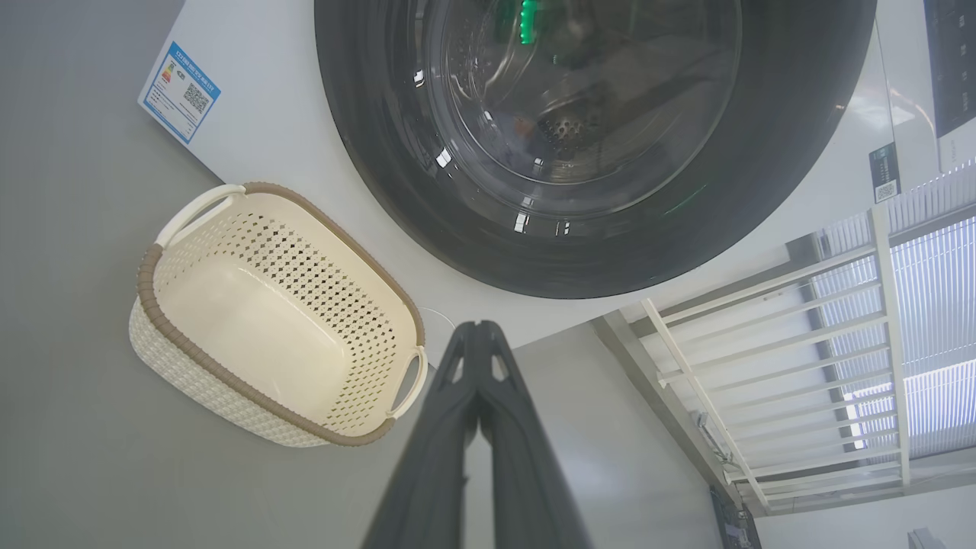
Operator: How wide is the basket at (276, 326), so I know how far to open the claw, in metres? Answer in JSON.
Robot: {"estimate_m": 0.293}
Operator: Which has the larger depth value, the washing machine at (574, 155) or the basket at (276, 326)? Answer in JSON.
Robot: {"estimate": "basket"}
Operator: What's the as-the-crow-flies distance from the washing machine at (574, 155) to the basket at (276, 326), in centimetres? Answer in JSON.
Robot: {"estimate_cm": 44.3}
